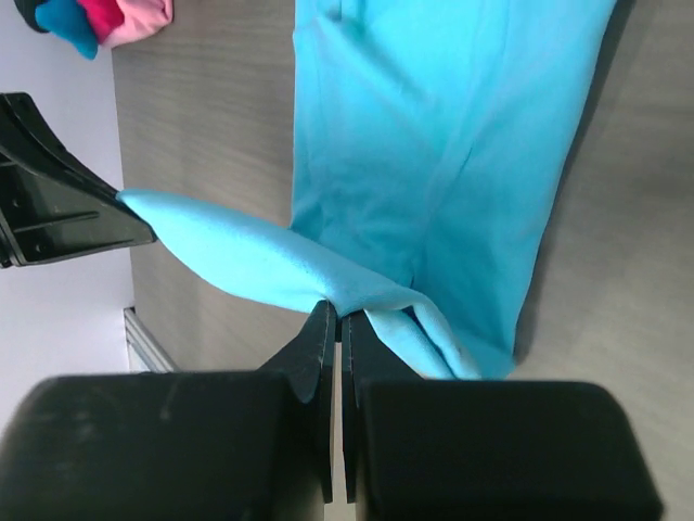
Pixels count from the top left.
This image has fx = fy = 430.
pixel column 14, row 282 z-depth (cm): 69.1
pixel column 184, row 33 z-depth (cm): 44.7
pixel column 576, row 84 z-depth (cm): 18.7
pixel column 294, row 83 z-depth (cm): 33.7
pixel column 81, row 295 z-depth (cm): 77.2
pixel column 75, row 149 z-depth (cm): 67.2
